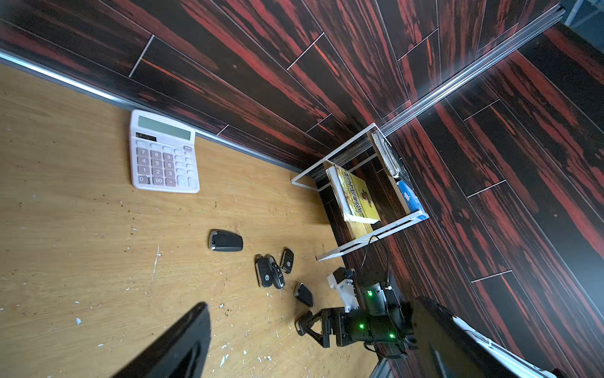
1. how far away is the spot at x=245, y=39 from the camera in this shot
approximately 42.3 centimeters
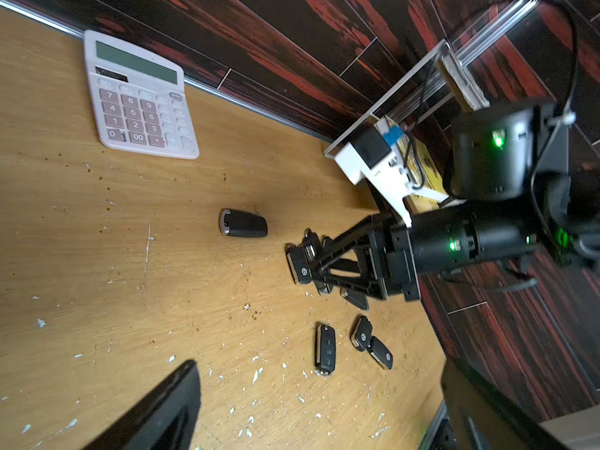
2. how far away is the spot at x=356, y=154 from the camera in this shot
approximately 21.5 centimeters
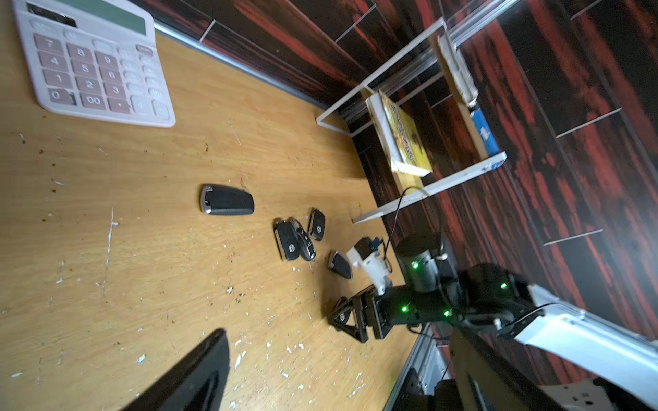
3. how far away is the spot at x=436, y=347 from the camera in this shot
approximately 71.7 centimeters
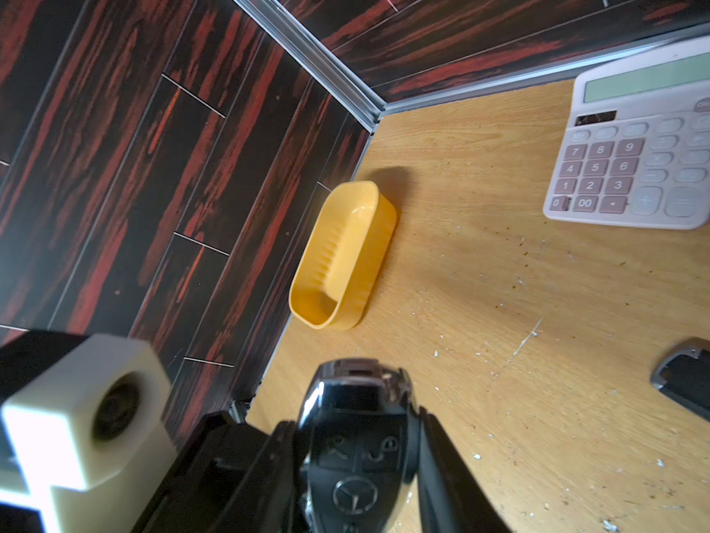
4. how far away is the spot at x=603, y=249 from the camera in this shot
approximately 28.9 centimeters
